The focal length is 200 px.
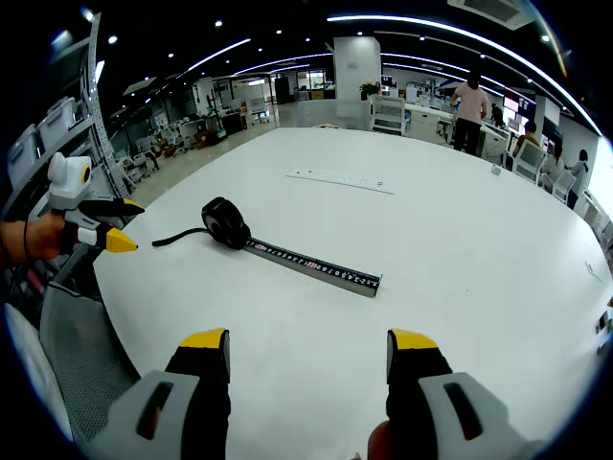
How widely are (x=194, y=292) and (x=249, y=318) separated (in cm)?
11.4

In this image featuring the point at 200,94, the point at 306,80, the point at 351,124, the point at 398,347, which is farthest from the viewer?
the point at 306,80

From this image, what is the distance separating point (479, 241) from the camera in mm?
317

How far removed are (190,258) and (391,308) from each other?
1.196 feet

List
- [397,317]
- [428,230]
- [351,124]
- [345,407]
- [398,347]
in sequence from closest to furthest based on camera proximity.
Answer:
[398,347] → [345,407] → [397,317] → [428,230] → [351,124]

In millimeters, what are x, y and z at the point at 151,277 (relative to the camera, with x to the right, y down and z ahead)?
(-324, 82, 314)

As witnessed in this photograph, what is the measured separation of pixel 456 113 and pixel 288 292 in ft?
11.272

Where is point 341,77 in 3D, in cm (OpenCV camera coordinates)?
(80.9, -419.6, 405.5)

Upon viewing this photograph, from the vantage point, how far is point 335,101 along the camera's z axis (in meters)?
1.004

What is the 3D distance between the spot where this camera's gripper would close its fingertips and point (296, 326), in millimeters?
132

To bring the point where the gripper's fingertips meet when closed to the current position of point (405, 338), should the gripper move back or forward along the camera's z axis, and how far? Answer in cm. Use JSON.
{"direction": "back", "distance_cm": 4.2}

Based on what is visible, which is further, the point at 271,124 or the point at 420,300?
the point at 271,124

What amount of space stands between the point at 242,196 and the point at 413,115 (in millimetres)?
3387

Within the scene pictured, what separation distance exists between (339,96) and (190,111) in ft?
14.462

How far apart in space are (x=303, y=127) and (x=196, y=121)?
4735mm

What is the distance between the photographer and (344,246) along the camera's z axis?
34.2cm

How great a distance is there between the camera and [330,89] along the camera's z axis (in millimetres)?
4651

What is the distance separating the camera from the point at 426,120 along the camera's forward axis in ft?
8.375

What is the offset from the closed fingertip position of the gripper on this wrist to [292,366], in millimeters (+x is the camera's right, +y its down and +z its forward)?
(-25, 91, 78)

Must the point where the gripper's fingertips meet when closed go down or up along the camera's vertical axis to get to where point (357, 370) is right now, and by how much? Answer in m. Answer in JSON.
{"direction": "down", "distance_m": 0.092}

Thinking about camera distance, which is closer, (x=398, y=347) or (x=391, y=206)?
(x=398, y=347)

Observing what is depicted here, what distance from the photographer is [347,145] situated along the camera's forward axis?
2.473 feet

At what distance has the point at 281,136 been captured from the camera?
937 millimetres

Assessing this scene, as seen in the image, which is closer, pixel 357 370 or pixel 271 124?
pixel 357 370

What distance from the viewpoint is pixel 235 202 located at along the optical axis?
1.582 ft

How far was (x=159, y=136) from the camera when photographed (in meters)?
3.731

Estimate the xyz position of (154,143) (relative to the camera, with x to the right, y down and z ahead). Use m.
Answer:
(-4.081, -2.459, 3.706)
